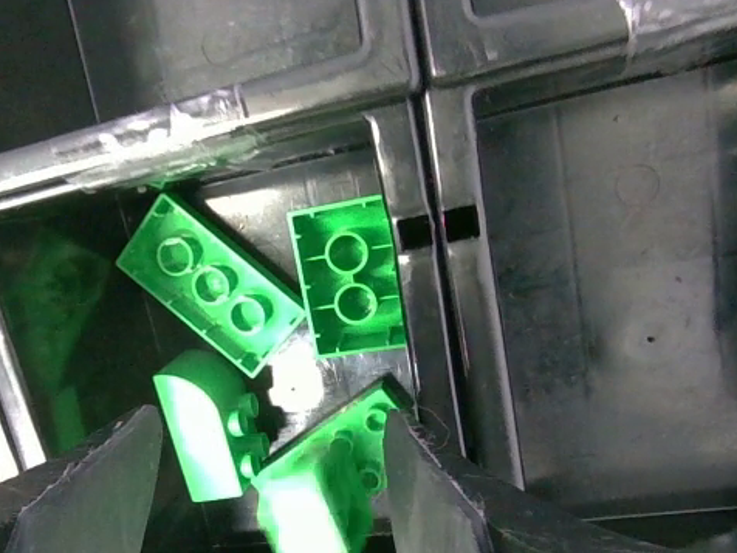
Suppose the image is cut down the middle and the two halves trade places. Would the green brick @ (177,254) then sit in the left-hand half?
No

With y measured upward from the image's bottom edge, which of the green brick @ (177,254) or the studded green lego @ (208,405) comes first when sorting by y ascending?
The studded green lego

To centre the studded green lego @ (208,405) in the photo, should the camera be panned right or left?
Left

